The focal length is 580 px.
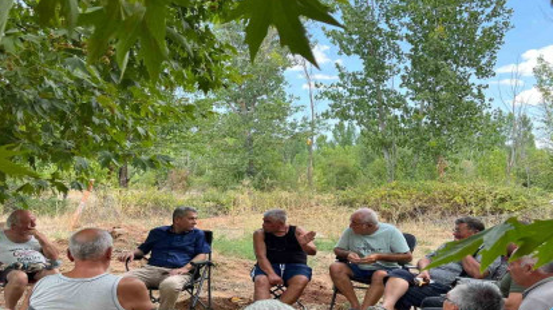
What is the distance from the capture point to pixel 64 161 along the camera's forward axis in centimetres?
476

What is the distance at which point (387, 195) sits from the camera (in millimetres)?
16078

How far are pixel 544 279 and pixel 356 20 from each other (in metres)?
17.4

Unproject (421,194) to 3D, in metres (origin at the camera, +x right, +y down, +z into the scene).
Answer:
(3.91, 1.08, 15.89)

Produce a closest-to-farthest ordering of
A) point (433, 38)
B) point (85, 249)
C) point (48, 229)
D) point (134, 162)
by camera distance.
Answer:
1. point (85, 249)
2. point (134, 162)
3. point (48, 229)
4. point (433, 38)

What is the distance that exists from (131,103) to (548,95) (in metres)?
26.5

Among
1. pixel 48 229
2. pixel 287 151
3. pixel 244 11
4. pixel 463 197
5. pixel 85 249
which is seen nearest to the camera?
pixel 244 11

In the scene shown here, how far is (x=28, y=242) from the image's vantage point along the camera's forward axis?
5.34 meters

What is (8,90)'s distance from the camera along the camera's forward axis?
3918 mm

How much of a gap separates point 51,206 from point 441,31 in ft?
43.2

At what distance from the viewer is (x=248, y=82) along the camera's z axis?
994 inches

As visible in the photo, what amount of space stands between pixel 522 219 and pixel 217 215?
55.2 feet

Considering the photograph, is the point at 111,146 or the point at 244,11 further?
the point at 111,146

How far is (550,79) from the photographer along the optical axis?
2766 centimetres

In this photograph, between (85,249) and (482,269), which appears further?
(85,249)

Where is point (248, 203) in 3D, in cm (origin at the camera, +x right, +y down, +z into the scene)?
(-84, 145, 1712)

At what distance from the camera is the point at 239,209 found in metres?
17.0

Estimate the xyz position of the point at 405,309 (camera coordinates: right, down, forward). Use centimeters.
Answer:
(111, 133, 500)

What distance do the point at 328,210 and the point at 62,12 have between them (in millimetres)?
15258

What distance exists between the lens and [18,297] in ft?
15.9

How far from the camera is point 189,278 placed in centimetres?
537

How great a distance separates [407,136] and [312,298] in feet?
44.5

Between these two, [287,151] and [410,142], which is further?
[287,151]
